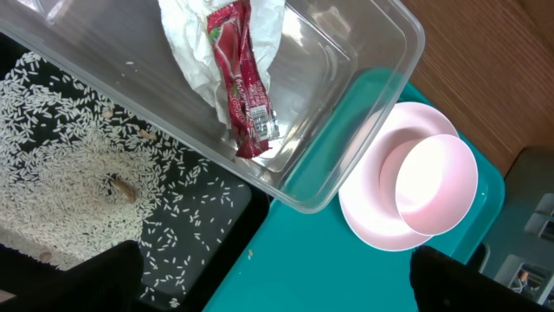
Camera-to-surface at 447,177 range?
37.0 centimeters.

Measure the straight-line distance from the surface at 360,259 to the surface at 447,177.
15.8 centimeters.

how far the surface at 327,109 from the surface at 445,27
20.6 centimeters.

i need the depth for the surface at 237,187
30.9 centimeters.

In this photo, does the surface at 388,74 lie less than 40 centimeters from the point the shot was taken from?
Yes.

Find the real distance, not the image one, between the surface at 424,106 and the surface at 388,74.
11.5 centimeters.

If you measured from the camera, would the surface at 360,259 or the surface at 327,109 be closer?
The surface at 327,109.

